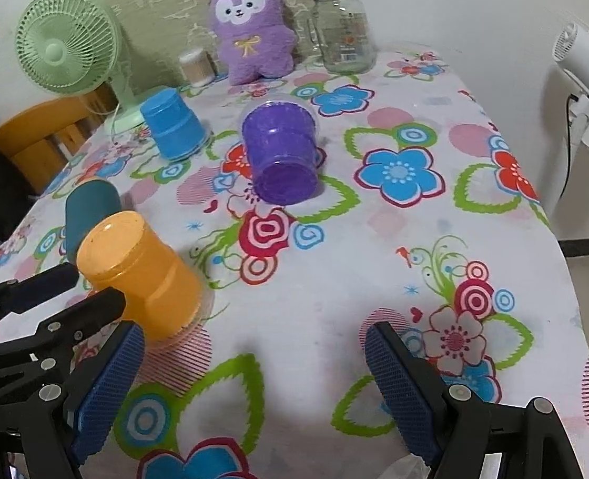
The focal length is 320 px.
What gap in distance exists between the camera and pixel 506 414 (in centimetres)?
6.7

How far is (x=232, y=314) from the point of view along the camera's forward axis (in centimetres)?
21.6

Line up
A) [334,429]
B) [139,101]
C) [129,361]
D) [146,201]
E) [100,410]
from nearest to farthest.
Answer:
[100,410], [129,361], [334,429], [146,201], [139,101]

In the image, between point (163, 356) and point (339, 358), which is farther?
point (163, 356)

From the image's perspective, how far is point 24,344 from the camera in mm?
99

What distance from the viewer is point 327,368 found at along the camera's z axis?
0.177 meters

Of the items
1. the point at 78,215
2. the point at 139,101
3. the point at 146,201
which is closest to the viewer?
the point at 78,215

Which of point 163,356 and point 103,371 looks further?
point 163,356

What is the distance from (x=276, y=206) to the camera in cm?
27.8

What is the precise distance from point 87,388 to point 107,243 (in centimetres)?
12.4

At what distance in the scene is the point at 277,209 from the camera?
0.896 ft

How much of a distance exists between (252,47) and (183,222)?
1.145 ft

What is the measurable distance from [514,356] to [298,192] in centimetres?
20.4

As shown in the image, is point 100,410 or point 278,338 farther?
point 278,338

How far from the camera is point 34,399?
5.7cm

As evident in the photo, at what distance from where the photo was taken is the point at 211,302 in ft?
0.743

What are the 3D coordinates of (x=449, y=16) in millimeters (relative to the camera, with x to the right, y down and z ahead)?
(310, -415, 455)

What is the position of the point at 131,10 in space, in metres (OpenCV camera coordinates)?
(-0.326, -0.489, 0.491)

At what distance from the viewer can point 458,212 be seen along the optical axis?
0.230 m

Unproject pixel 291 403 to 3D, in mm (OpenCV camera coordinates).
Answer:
(0, 92, 167)

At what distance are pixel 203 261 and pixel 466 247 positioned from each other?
0.665 ft

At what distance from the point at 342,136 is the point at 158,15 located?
50.8 centimetres

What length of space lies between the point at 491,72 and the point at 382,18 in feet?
0.847
